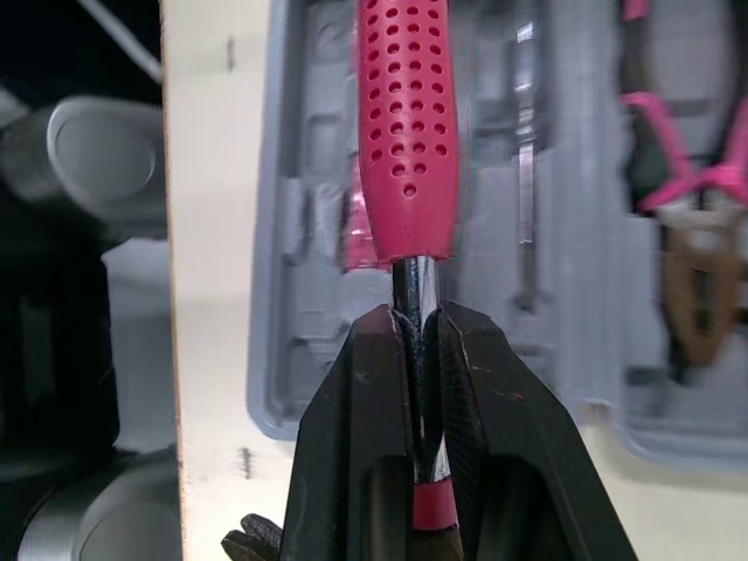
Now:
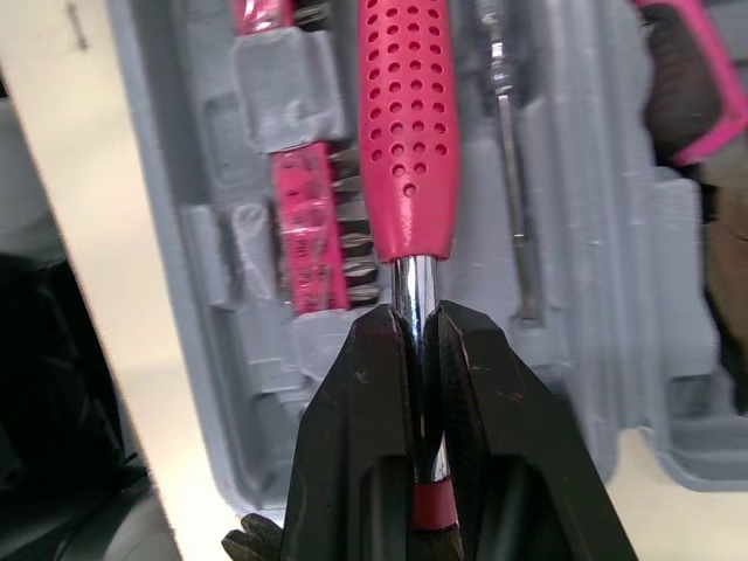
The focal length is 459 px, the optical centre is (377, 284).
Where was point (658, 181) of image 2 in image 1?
[628, 216]
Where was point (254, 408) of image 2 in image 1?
[289, 352]
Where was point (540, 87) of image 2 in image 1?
[553, 141]
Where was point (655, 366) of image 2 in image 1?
[617, 351]
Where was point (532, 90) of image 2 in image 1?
[548, 143]
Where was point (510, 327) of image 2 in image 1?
[509, 311]
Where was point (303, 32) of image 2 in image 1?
hidden
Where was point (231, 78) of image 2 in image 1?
[337, 102]
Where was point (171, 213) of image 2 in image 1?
[274, 177]
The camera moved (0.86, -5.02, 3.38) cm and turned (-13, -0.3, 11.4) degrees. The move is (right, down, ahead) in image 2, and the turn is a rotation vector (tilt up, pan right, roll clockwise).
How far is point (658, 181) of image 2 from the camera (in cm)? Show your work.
Same point in image 1: (628, 216)
Lens distortion: small
Without the rotation = (628, 216) rotated by (13, 0.3, -11.4) degrees = (620, 50)
Parallax in y = 50 − 181 = -131 px
Pixels from centre = 50 − 284 = -234 px
Depth = (focal length × move down − pixels from centre × move ahead) / parallax = (459 × (-5.02) − (-234) × 3.38) / (-131) = (-2304.18 − (-790.92)) / (-131) = -1513.26 / (-131) = 11.6 cm
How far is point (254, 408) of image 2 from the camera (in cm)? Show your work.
Same point in image 1: (289, 352)
Lens distortion: small
Without the rotation = (289, 352) rotated by (13, 0.3, -11.4) degrees = (297, 264)
Parallax in y = 264 − 408 = -144 px
Pixels from centre = 264 − 284 = -20 px
Depth = (focal length × move down − pixels from centre × move ahead) / parallax = (459 × (-5.02) − (-20) × 3.38) / (-144) = (-2304.18 − (-67.6)) / (-144) = -2236.58 / (-144) = 15.5 cm
